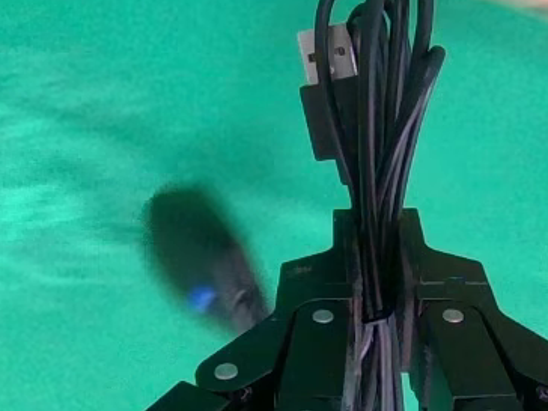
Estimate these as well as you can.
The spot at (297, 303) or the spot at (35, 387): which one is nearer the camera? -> the spot at (297, 303)
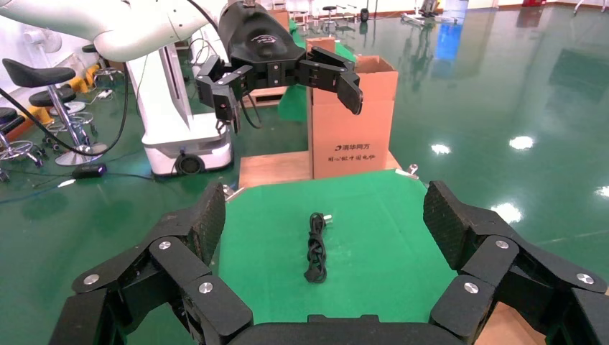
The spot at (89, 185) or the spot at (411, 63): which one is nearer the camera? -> the spot at (89, 185)
